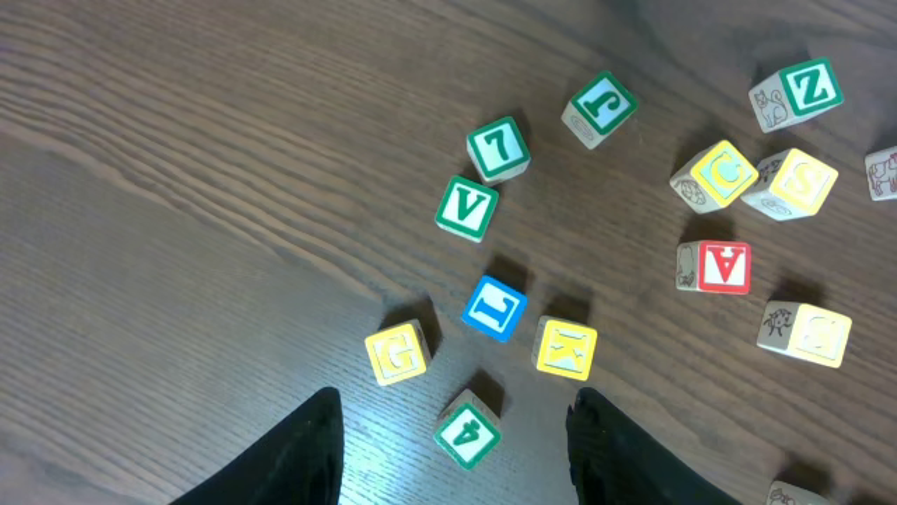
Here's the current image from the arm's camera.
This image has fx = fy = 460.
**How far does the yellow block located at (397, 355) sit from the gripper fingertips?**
6.9 in

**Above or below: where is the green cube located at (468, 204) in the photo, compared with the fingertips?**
above

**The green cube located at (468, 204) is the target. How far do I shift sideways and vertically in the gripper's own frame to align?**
0.4 in right; 0.8 in down

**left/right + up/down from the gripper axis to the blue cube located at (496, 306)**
1.0 in right; 2.8 in down

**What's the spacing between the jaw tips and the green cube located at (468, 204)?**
7.3 in

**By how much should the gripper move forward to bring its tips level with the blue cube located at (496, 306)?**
6.0 in

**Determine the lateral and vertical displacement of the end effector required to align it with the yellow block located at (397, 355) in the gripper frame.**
1.2 in left; 3.9 in down

